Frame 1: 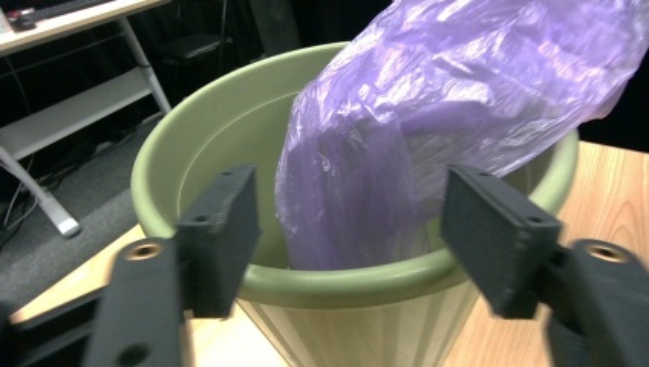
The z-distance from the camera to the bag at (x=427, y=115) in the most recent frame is 0.4ft.
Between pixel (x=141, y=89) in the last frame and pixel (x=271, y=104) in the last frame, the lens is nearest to pixel (x=271, y=104) in the last frame.
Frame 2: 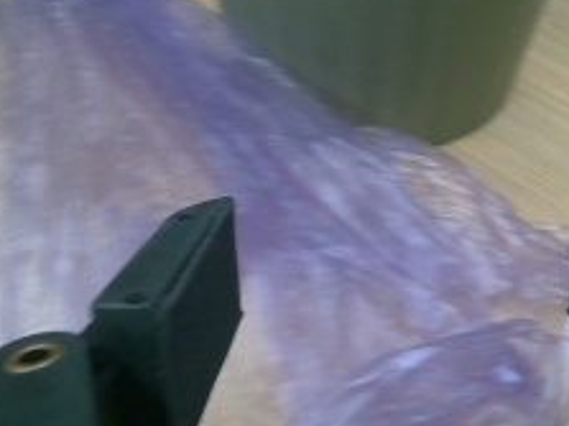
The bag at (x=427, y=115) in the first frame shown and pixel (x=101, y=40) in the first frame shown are 7.0ft apart.
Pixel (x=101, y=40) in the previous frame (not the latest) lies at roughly 5.7ft from the camera.
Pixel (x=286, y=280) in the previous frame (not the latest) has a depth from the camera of 0.3ft.
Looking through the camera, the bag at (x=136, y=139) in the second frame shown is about 0.9ft away.
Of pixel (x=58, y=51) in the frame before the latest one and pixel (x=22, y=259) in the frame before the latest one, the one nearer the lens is pixel (x=22, y=259) in the frame before the latest one.
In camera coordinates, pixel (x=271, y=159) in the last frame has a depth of 0.8ft.
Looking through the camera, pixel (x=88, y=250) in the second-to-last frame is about 4.4ft away.
